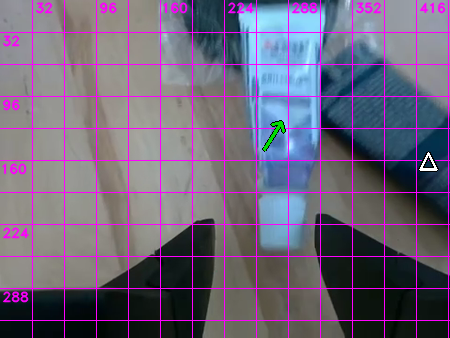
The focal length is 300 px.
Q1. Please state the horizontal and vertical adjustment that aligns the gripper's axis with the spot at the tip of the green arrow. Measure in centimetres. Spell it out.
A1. One centimetre right; three centimetres up

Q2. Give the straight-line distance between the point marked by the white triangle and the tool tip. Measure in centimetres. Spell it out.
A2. Six centimetres

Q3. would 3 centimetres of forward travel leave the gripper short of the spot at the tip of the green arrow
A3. No

